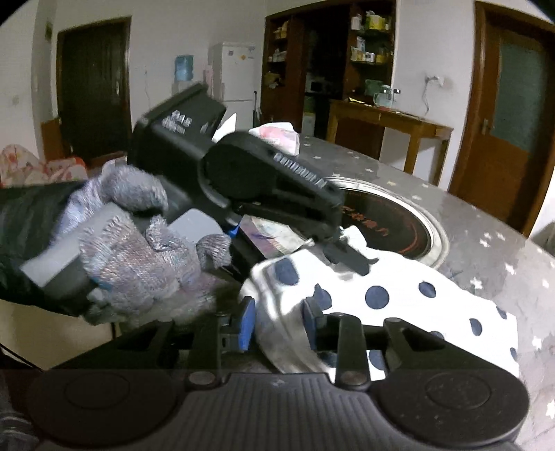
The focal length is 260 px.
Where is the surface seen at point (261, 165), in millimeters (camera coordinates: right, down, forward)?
(-9, -42, 139)

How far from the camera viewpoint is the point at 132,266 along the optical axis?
115 mm

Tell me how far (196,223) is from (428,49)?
2563 millimetres

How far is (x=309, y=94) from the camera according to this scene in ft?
11.388

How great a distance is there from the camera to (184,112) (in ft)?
0.503

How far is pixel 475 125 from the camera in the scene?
1516 millimetres

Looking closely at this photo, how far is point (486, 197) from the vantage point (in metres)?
1.739

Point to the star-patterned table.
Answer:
[503, 257]

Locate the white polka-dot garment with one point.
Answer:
(399, 295)

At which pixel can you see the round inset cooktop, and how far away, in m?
(389, 222), 0.390 m

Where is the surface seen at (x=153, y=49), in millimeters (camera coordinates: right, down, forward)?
(-1669, -2571, 2437)

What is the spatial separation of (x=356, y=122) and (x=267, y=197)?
2.786 m

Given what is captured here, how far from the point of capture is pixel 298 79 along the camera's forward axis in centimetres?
312.0

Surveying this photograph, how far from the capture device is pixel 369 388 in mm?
52

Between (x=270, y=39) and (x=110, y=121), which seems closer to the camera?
(x=110, y=121)

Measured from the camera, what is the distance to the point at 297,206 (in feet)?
0.518

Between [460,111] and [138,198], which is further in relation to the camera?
[460,111]

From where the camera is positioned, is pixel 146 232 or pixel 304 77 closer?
pixel 146 232

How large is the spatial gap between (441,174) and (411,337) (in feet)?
7.874

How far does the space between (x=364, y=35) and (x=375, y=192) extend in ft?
9.189
